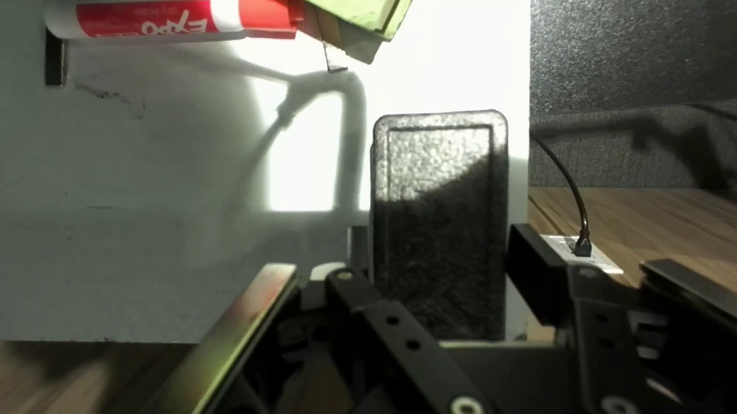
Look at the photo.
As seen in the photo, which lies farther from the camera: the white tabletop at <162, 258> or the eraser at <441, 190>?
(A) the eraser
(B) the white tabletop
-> (B) the white tabletop
